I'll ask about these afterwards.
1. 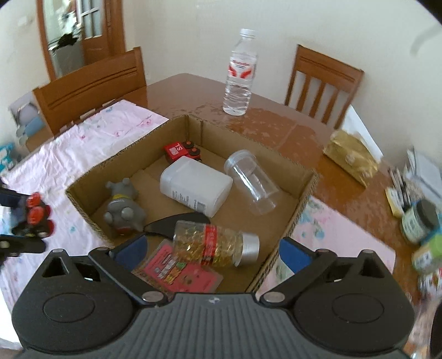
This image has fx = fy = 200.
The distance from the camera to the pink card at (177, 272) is 8.7 in.
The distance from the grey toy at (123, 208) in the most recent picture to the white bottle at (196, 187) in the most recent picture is 3.9 in.
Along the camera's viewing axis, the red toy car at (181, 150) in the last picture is 12.9 in out.
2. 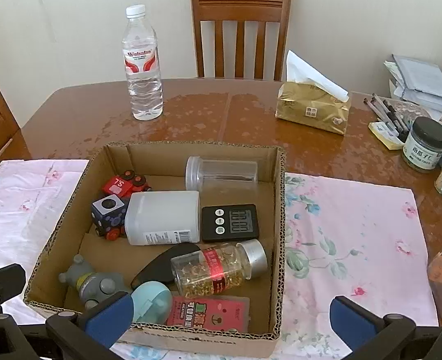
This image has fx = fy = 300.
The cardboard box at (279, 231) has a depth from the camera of 11.7 in.
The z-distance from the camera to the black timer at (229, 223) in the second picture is 14.5 in.
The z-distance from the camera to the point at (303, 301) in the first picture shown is 2.0 in.
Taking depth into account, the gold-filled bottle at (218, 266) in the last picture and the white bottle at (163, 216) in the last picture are 3.7 in apart.
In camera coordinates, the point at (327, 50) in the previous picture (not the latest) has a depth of 31.1 in.
